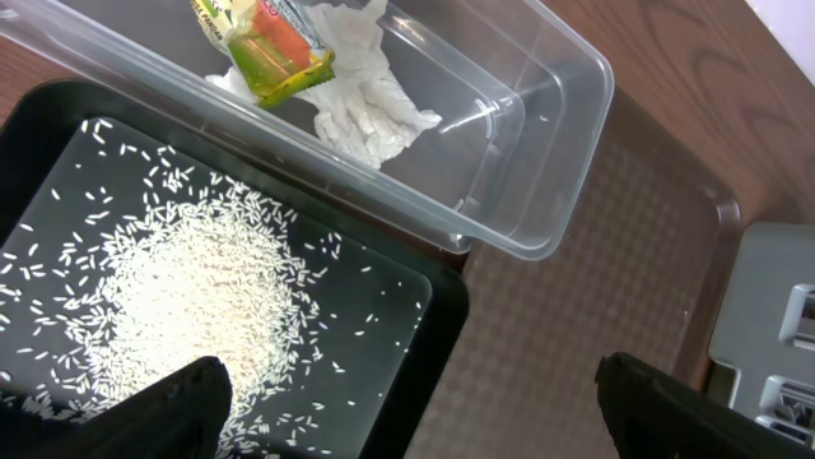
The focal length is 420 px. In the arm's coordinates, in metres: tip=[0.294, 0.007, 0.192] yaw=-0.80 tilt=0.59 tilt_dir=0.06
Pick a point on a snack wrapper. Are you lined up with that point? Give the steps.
Snack wrapper: pixel (261, 32)
Going straight down, the gripper lands at: (288, 274)
Offset right in the image ~ -0.022 m
Offset up in the image ~ 0.138 m
Image right, in the arm's axes = (cos(yaw), sin(yaw)) = (cos(-0.80), sin(-0.80)) = (0.697, -0.717)
Image up, in the arm's axes = (-sin(yaw), cos(yaw)) = (0.717, 0.697)
Move = offset right * image right + offset up * image up = -0.022 * (0.697, -0.717) + 0.138 * (0.717, 0.697) = (0.084, 0.112) m
Target = tip + move = (0.294, 0.007) + (0.084, 0.112) = (0.378, 0.119) m
Distance to move = sqrt(0.084**2 + 0.112**2) = 0.140 m
Lined up (within 0.02 m)? 0.140 >= 0.02, so no
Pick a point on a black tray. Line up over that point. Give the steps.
Black tray: pixel (64, 102)
Going straight down, the gripper lands at: (288, 274)
Offset right in the image ~ -0.122 m
Offset up in the image ~ 0.100 m
Image right, in the arm's axes = (cos(yaw), sin(yaw)) = (cos(-0.80), sin(-0.80)) = (0.697, -0.717)
Image up, in the arm's axes = (-sin(yaw), cos(yaw)) = (0.717, 0.697)
Move = offset right * image right + offset up * image up = -0.122 * (0.697, -0.717) + 0.100 * (0.717, 0.697) = (-0.013, 0.157) m
Target = tip + move = (0.294, 0.007) + (-0.013, 0.157) = (0.281, 0.164) m
Distance to move = sqrt((-0.013)**2 + 0.157**2) = 0.158 m
Lined up before the move (within 0.02 m)? 0.158 >= 0.02, so no
